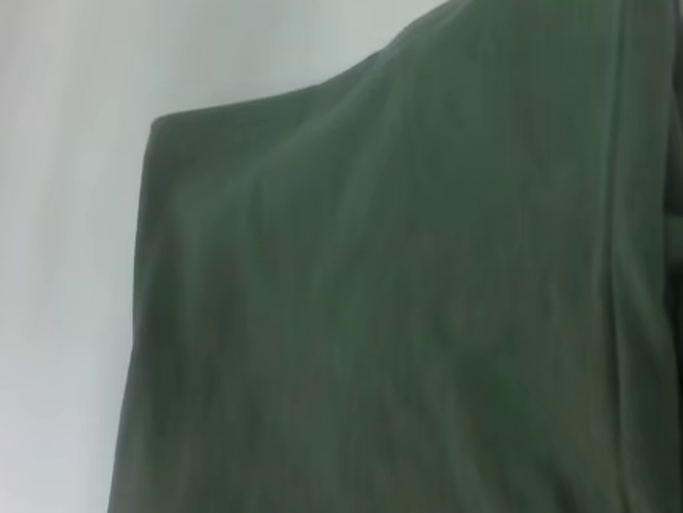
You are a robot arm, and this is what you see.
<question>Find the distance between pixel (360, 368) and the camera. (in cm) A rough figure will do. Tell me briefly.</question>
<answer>The distance between the lens and pixel (360, 368) is 28cm.</answer>
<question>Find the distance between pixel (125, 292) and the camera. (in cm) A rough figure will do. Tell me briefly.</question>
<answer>The distance between the lens and pixel (125, 292) is 50cm.</answer>
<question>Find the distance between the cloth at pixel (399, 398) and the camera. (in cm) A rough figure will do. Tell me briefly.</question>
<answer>The distance between the lens and the cloth at pixel (399, 398) is 26cm.</answer>
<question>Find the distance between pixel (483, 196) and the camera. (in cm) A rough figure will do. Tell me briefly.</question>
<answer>The distance between the lens and pixel (483, 196) is 26cm.</answer>
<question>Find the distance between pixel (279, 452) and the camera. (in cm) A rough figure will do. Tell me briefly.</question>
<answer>The distance between the lens and pixel (279, 452) is 30cm.</answer>
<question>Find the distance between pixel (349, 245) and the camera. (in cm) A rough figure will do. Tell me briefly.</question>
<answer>The distance between the lens and pixel (349, 245) is 30cm.</answer>
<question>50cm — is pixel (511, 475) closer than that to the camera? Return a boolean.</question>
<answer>True</answer>
